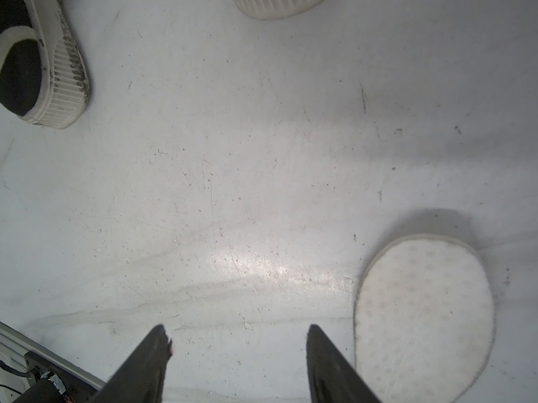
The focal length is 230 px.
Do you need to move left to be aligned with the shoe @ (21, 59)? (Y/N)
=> Y
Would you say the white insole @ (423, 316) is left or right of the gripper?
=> right
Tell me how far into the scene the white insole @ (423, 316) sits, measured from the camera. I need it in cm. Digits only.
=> 15.8
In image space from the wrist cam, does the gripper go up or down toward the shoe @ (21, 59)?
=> up
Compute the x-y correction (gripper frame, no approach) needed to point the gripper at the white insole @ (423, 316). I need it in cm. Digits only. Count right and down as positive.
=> (12.7, 4.6)
